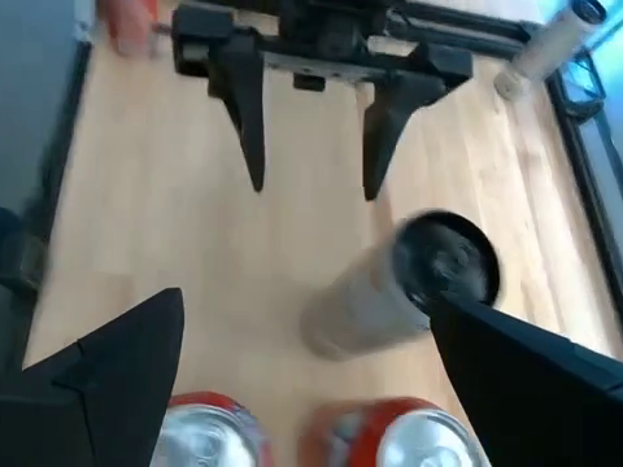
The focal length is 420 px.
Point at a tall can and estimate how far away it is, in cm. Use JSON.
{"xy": [561, 38], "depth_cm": 58.1}
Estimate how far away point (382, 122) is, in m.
0.263
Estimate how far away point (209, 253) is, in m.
0.483
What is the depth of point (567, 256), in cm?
59.6
